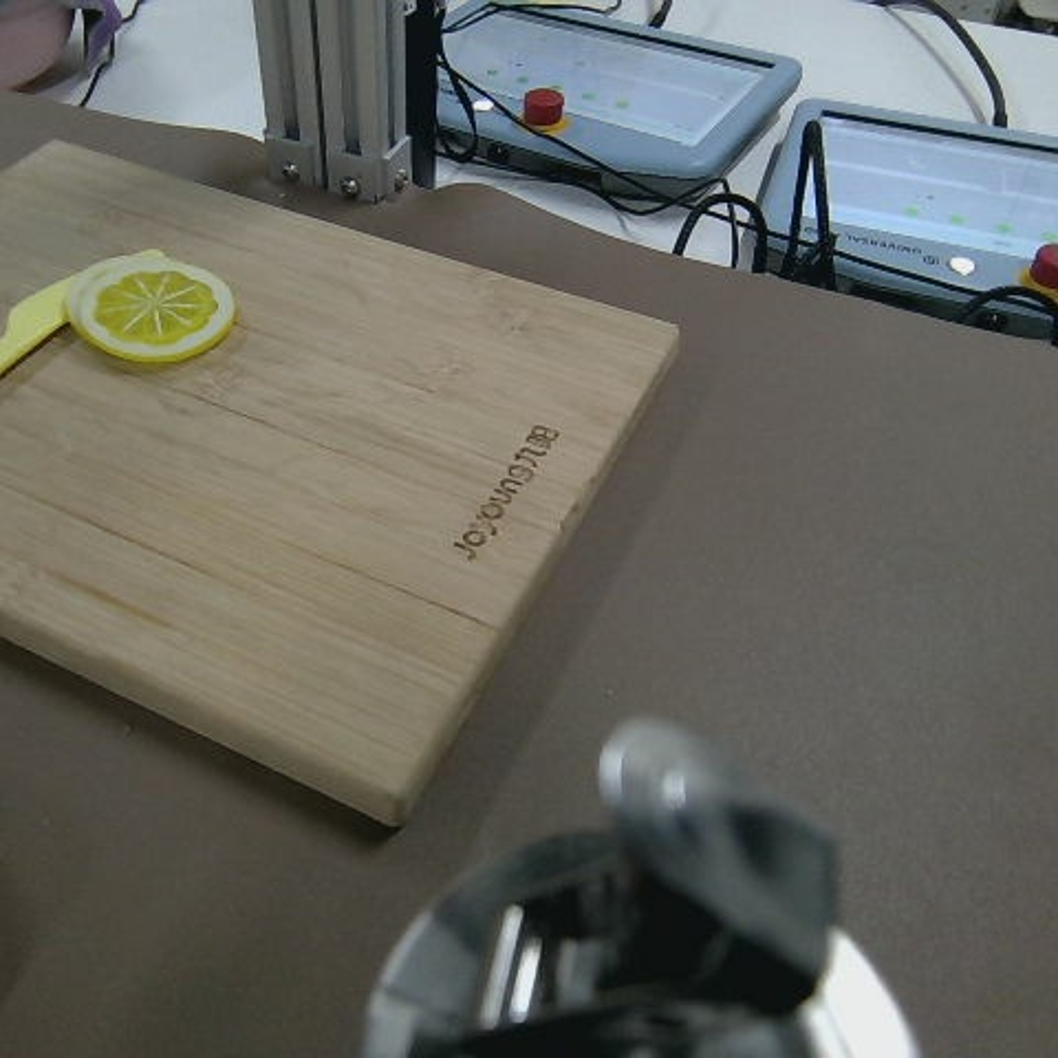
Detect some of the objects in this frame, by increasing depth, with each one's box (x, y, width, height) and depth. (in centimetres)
- lemon slice: [66, 253, 170, 111], 39.3 cm
- electronic kitchen scale: [436, 9, 364, 187], 72.8 cm

